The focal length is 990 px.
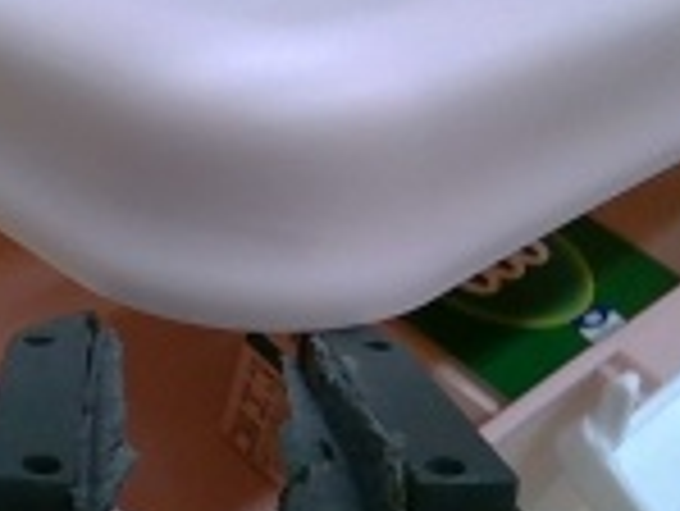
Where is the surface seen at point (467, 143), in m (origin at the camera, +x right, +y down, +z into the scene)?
(0.013, -0.011, 0.112)

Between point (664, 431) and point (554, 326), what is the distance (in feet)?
0.23

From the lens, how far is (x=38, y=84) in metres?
0.10

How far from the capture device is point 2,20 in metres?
0.11

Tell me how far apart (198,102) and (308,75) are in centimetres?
1.1

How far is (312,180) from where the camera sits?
0.320ft

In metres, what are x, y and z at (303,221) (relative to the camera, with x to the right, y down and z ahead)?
(-0.004, -0.003, 0.100)

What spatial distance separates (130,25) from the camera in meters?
0.10

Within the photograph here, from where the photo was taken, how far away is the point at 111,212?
0.10m

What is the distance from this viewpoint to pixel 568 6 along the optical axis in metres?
0.14

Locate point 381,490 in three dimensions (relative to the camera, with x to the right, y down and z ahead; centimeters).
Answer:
(0.3, 1.9, 8.2)

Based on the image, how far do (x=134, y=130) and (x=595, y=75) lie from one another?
0.218ft

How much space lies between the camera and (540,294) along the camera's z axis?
267 millimetres

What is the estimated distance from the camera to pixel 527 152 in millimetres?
126

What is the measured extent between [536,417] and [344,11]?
3.16 inches

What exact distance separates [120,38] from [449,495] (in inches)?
2.16

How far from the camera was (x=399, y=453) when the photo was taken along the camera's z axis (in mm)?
80

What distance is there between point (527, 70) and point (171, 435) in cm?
20.2
